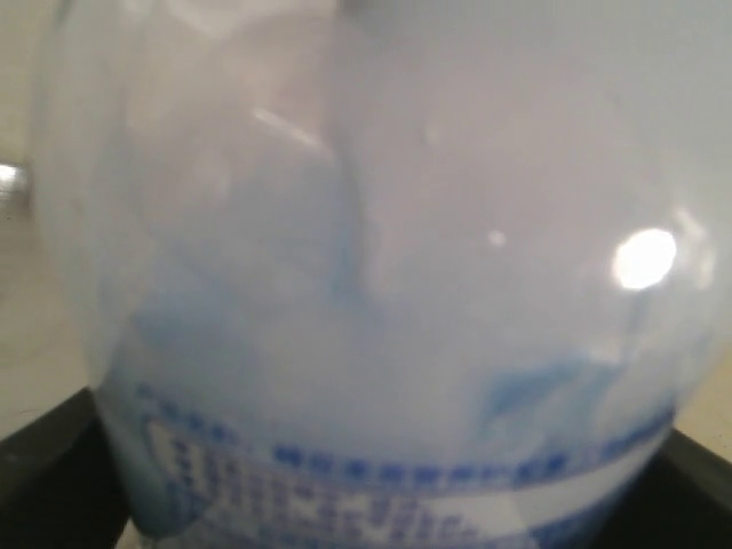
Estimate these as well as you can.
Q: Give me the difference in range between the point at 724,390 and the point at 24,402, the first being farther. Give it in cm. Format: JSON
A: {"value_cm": 13.5}
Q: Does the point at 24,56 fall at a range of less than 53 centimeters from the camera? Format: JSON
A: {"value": true}
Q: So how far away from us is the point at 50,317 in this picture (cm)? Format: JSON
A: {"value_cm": 22.3}
